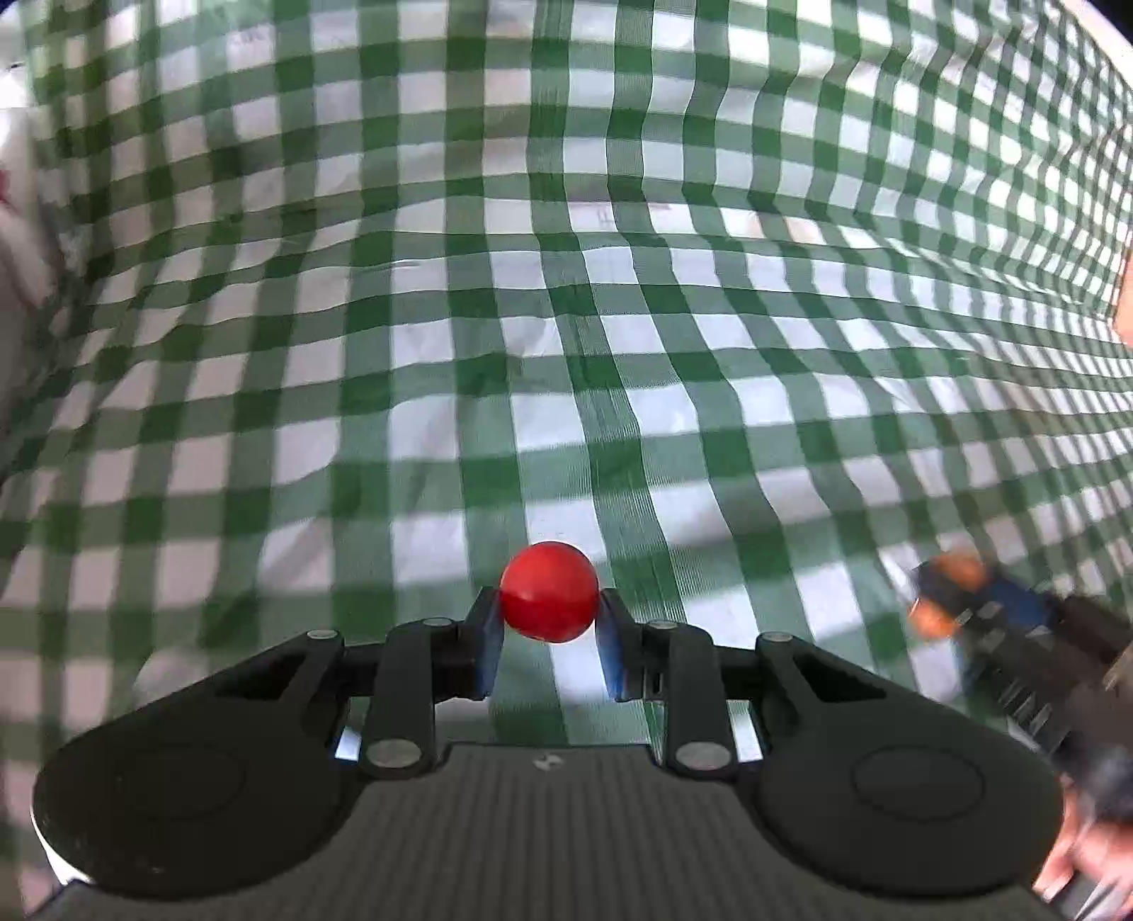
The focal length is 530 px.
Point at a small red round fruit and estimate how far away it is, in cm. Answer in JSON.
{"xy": [549, 586], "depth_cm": 13.8}
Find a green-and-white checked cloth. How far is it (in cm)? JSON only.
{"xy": [741, 302], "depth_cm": 30.2}
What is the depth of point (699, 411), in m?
0.250
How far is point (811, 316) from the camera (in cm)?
30.6
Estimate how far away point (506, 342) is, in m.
0.261
